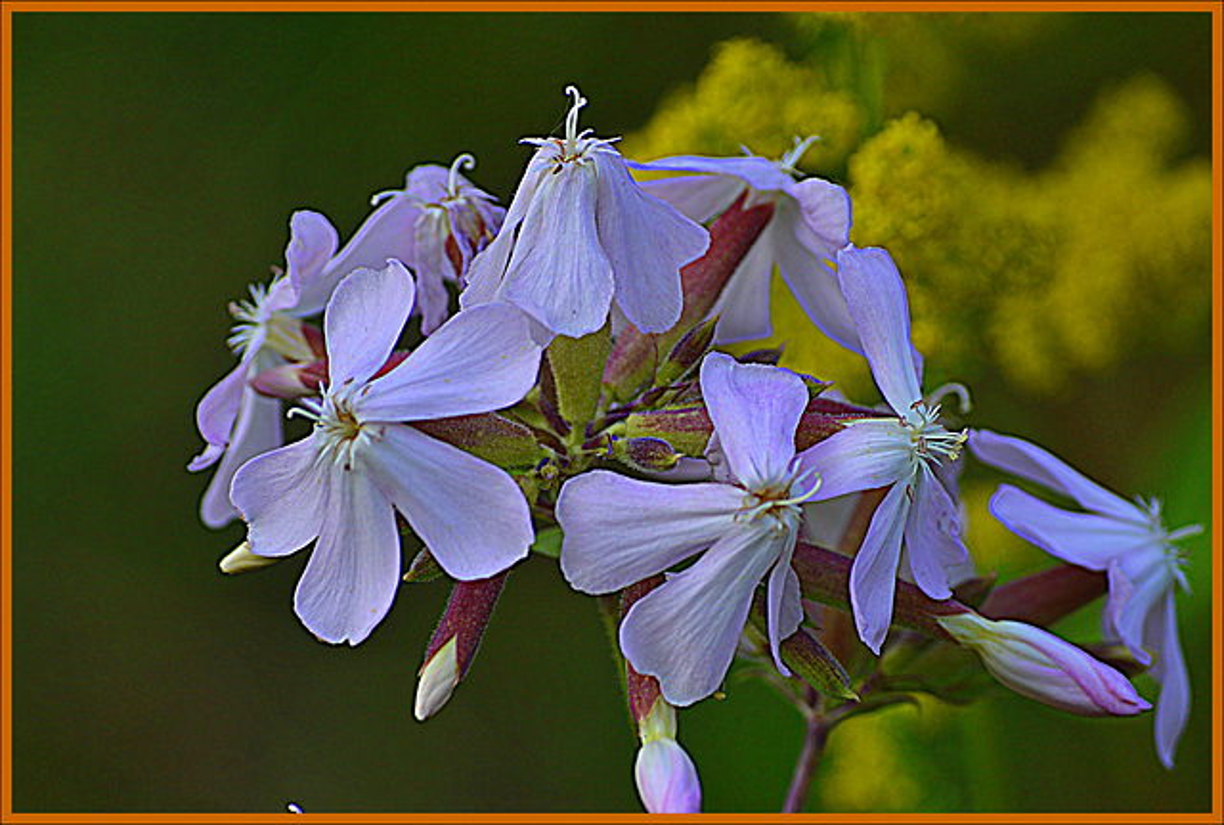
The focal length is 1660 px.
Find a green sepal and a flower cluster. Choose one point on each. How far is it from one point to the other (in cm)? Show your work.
Green sepal: pixel (488, 439), depth ≈ 12.4 cm
Flower cluster: pixel (656, 448), depth ≈ 12.2 cm
Difference in the image plane ≈ 1.3 cm
Depth difference = 12.4 - 12.2 = 0.2 cm
Total distance = √(difference in the image plane² + depth difference²) = √(1.3² + 0.2²) = 1.3 cm
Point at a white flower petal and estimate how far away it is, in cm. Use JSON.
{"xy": [635, 527], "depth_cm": 11.6}
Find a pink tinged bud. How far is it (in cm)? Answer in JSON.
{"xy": [1045, 667], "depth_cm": 12.6}
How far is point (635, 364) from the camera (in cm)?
13.6
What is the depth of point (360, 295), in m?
0.124
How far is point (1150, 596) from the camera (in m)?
0.148
